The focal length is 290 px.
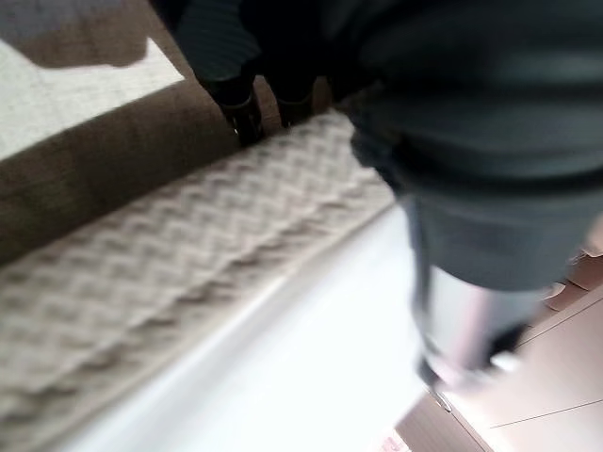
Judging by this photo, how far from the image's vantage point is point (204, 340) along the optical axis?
69 millimetres

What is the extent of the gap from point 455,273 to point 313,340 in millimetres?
47

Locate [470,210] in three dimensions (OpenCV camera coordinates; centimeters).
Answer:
(3.6, -0.7, 6.5)

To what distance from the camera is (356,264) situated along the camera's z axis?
0.086m

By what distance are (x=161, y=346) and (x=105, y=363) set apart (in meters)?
0.011

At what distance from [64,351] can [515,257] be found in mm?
103

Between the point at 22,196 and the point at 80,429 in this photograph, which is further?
the point at 22,196

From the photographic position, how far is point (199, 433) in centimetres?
8.1

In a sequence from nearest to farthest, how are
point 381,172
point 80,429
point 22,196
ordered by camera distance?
1. point 80,429
2. point 381,172
3. point 22,196

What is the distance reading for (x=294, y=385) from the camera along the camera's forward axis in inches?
3.85

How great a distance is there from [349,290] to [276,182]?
39 millimetres

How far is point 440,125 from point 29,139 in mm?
179

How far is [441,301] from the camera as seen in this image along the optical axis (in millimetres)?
97

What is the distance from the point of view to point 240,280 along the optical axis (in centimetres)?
7.1

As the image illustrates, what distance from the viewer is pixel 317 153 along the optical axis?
0.258 feet

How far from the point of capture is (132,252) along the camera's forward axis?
0.066 m

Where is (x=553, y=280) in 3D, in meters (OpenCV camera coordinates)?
(0.065, 0.010, 0.079)

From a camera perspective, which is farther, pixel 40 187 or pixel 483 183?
pixel 40 187

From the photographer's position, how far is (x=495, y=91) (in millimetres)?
50

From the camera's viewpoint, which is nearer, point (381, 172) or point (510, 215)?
point (510, 215)

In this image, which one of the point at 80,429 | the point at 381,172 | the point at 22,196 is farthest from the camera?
the point at 22,196

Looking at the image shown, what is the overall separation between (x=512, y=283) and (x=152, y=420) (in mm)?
97

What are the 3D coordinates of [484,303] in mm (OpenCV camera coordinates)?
(52, 18, 88)
